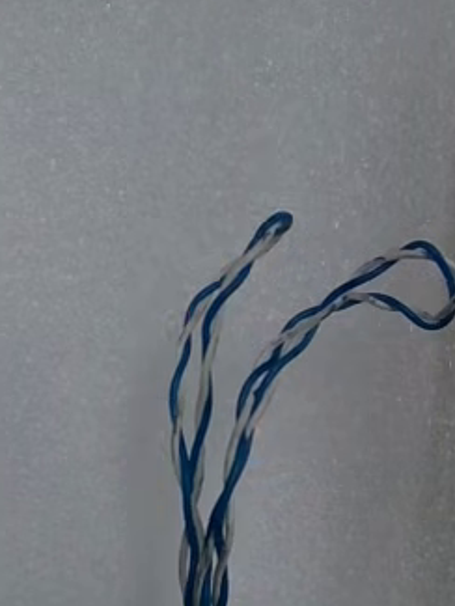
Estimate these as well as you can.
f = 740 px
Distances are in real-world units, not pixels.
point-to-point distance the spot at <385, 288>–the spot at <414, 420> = 0.026 meters
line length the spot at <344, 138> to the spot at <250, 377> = 0.048 meters
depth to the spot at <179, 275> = 0.138 meters
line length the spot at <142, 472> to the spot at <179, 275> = 0.038 meters
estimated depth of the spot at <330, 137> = 0.138 meters
